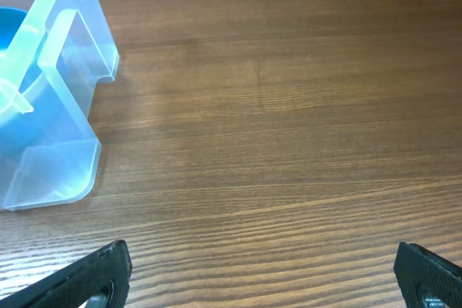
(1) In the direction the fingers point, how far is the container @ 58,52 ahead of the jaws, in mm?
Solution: 174 millimetres along the approach axis.
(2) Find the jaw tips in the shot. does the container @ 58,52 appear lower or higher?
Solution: The container @ 58,52 is higher in the shot.
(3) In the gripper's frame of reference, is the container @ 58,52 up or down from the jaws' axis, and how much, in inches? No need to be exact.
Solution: It's 2 inches up in the gripper's frame.
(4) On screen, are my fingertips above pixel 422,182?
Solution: No.
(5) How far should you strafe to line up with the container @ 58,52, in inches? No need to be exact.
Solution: Roughly 7 inches to the left.
